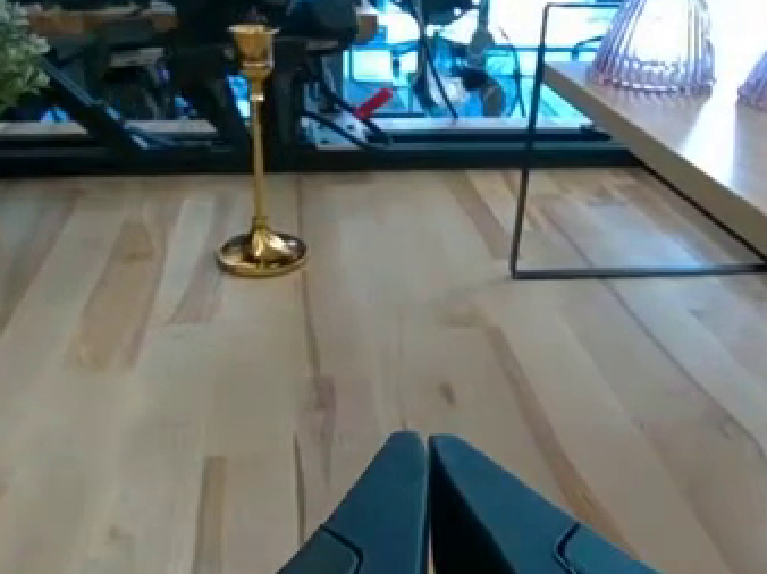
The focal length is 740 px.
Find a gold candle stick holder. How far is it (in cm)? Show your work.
Position in the image: (262, 252)
Edges: (263, 26), (263, 275)
Span in pixels = 275 − 26 = 249 px
Real span ≈ 16.3 cm
Depth = focal length × real span / span in pixels = 740 × 16.3 / 249 = 48.4 cm
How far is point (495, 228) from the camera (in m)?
0.607
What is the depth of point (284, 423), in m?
0.381
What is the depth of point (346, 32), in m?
0.532
